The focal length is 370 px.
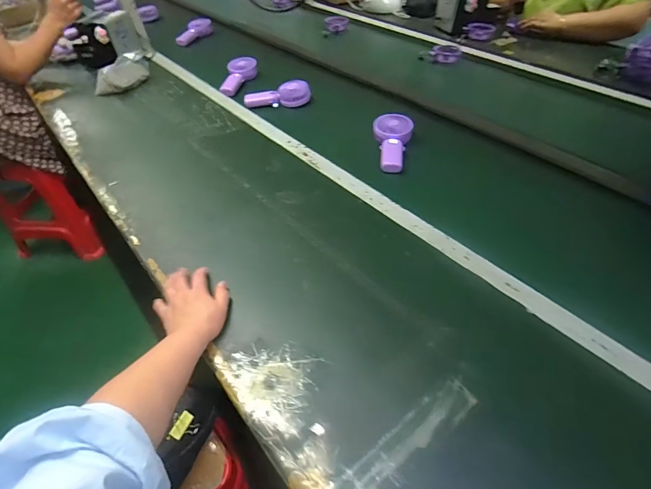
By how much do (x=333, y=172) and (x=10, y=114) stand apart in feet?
3.78

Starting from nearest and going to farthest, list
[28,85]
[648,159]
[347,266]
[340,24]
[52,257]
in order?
[347,266] < [648,159] < [28,85] < [340,24] < [52,257]

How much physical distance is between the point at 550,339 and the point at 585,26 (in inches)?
44.95

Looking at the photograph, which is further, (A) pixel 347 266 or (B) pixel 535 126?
(B) pixel 535 126

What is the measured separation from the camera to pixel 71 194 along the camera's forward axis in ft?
4.72

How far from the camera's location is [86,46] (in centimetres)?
121.4

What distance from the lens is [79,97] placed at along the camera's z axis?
1103 millimetres

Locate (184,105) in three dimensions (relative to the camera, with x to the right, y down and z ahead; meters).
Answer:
(-0.391, -0.386, 1.026)

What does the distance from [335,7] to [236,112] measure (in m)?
0.89

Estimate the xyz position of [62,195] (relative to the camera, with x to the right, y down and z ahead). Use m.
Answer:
(-1.021, -0.189, 1.432)

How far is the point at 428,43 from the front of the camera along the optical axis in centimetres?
120.3

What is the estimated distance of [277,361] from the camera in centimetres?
50.3

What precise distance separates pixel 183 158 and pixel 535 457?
88.4cm

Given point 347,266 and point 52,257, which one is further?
point 52,257

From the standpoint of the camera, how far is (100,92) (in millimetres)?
1101

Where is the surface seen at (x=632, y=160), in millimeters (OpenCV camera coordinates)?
(715, -196, 858)

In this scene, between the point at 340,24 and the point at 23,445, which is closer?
the point at 23,445

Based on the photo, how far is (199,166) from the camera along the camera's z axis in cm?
85.4

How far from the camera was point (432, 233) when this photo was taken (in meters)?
0.65

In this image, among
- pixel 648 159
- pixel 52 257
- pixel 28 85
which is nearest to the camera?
pixel 648 159

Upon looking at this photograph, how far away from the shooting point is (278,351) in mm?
515

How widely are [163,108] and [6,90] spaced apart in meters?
0.59

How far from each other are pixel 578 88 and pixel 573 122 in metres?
0.09
